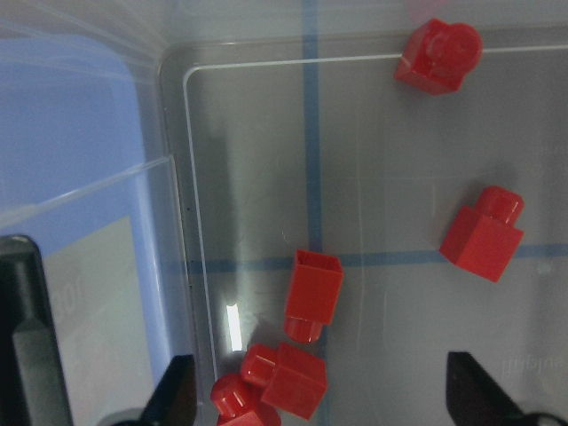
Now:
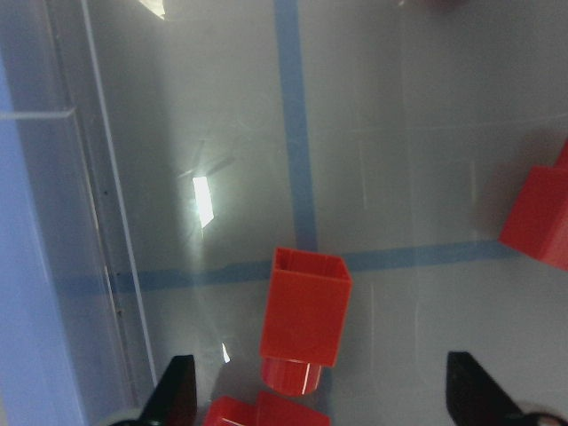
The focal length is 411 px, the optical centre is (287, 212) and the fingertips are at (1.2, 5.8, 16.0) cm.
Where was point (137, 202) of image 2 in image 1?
[208, 216]
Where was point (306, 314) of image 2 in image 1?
[314, 291]
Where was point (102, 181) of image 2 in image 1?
[186, 201]
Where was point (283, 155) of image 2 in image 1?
[303, 191]
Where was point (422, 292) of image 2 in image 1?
[388, 282]
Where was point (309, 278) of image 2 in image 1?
[316, 269]
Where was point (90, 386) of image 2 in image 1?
[175, 332]
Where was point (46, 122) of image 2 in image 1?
[158, 166]
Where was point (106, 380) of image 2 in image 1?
[181, 330]
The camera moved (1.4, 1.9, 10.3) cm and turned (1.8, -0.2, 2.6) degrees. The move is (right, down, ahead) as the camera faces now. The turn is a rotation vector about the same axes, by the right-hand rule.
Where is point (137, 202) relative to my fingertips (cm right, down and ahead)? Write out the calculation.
In image 1: (208, 216)
Lens distortion: small
With the camera's turn undone = (208, 216) rotated by (-1.8, 0.2, -2.6) degrees = (210, 232)
Disparity in x = 210 - 137 = 73 px
Pixels from centre = 210 - 287 = -77 px
Depth = (focal length * move right - pixels from centre * move ahead) / disparity = (411 * 1.4 - (-77) * 10.3) / 73 = (575.4 - (-793.1)) / 73 = 1368.5 / 73 = 18.7 cm
Right of the camera = (x - centre x) * depth / focal length = (137 - 287) * 18.7 / 411 = -6.8 cm
Down from the camera = (y - centre y) * depth / focal length = (202 - 212) * 18.7 / 411 = -0.5 cm
Offset = (right, down, depth) - fingertips = (-6.8, -0.5, 18.7) - (1.2, 5.8, 16.0) = (-8.0, -6.3, 2.7) cm
Between the fingers? no
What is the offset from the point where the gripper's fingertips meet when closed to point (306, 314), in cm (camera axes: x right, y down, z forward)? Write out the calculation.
In image 1: (314, 291)
Lens distortion: small, but the point shifts too little to triangulate reliably
Estimated depth: about 16.4 cm
Right of the camera = (x - centre x) * depth / focal length = (306 - 287) * 16.4 / 411 = 0.8 cm
Down from the camera = (y - centre y) * depth / focal length = (314 - 212) * 16.4 / 411 = 4.1 cm
Offset = (right, down, depth) - fingertips = (0.8, 4.1, 16.4) - (1.2, 5.8, 16.0) = (-0.4, -1.7, 0.4) cm
Between the fingers? maybe
